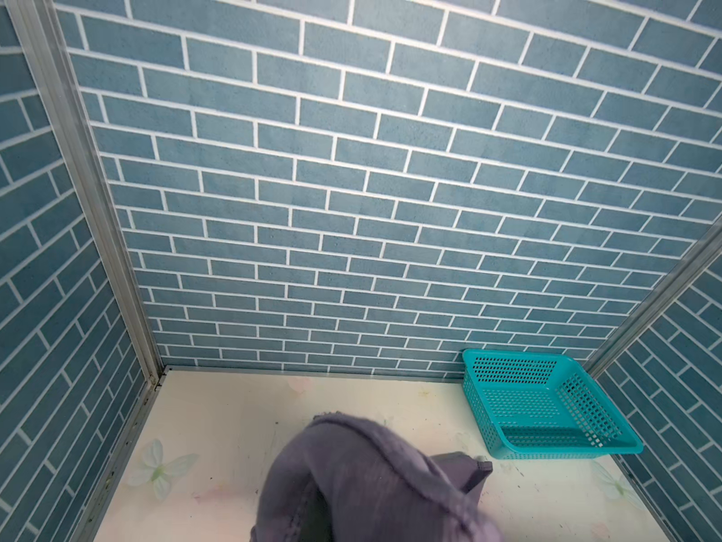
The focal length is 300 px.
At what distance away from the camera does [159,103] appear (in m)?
0.448

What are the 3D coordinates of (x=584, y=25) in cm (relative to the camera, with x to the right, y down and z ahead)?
(31.1, -31.7, 46.7)

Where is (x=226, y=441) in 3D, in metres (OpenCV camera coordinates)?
(-0.286, 0.337, 0.608)

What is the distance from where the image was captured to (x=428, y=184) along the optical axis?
1.833 ft

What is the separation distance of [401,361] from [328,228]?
0.421 m

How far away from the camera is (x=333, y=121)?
1.595 ft

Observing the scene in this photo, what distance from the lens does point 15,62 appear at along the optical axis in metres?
0.370

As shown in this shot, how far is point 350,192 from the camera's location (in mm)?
548

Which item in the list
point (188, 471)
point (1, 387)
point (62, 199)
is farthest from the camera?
point (188, 471)

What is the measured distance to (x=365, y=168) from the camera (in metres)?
0.530

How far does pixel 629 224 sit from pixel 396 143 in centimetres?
53.2

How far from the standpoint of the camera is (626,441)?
702 millimetres

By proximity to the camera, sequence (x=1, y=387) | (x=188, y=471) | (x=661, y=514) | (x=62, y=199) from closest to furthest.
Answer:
(x=1, y=387) → (x=62, y=199) → (x=188, y=471) → (x=661, y=514)

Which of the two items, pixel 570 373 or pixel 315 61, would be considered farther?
pixel 570 373

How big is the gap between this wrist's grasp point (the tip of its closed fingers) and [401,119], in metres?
0.498

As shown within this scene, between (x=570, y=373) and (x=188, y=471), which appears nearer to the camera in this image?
(x=188, y=471)

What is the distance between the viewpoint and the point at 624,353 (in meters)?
0.840

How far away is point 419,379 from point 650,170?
0.643 meters

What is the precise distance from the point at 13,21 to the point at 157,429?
62.7cm

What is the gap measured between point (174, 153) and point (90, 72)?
126mm

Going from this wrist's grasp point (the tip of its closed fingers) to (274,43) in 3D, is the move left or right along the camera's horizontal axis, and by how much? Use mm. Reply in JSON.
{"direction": "left", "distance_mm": 114}

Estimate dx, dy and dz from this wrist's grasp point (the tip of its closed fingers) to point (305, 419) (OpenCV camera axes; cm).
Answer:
(-12.7, 26.8, 59.4)

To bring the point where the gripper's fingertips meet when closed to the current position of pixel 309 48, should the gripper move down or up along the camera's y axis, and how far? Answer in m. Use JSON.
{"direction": "up", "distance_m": 0.340}

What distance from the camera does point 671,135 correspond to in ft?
1.885

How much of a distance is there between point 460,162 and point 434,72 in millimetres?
140

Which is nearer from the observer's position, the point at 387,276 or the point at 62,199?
the point at 62,199

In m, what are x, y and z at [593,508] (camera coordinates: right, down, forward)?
(0.530, 0.505, 0.677)
